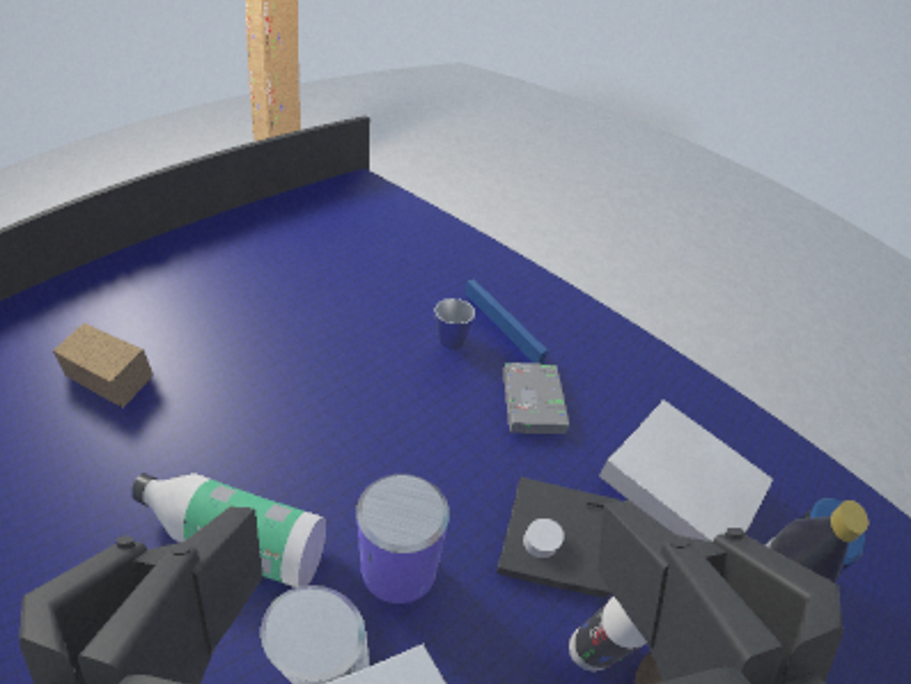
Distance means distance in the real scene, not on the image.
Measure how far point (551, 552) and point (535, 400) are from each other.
Around 19.4 centimeters
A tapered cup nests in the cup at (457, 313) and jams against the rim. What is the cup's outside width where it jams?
Around 4.8 centimeters
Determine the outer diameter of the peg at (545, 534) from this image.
Around 3.4 centimeters
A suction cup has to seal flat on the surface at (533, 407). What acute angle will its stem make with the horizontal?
Around 90 deg
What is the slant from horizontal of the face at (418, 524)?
Around 0 deg
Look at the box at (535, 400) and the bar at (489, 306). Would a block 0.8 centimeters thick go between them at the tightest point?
Yes
